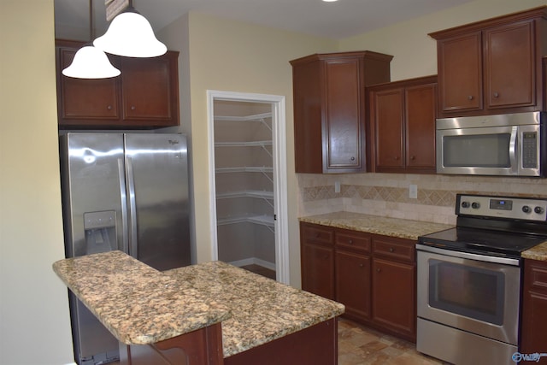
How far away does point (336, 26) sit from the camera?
12.8 feet

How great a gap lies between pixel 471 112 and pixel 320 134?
1275 millimetres

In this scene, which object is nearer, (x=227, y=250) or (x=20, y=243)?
(x=20, y=243)

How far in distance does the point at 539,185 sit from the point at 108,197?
3076 mm

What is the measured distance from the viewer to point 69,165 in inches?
115

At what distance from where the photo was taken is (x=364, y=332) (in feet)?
11.6

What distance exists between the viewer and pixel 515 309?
2.54 metres

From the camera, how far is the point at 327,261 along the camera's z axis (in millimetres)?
3855

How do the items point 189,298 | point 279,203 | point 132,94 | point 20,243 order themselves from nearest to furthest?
point 189,298 → point 20,243 → point 132,94 → point 279,203

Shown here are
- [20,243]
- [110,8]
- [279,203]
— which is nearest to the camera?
[110,8]

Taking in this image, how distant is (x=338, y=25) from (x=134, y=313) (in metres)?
3.39

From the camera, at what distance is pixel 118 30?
160cm

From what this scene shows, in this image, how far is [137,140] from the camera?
319 cm

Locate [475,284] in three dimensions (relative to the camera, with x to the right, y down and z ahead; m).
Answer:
(1.31, 0.66, 2.75)

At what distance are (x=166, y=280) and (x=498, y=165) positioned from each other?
241 cm

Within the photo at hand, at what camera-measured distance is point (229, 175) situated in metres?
5.50

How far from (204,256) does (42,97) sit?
1.69m

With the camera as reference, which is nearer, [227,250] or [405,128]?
[405,128]

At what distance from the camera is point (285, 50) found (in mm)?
3996

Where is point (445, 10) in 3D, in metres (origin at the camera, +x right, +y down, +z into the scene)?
(1.41, -1.40, 3.47)

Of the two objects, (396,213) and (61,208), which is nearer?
(61,208)

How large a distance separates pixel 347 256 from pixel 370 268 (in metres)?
0.25

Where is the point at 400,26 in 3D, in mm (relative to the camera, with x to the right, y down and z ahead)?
(1143, -1401, 3824)
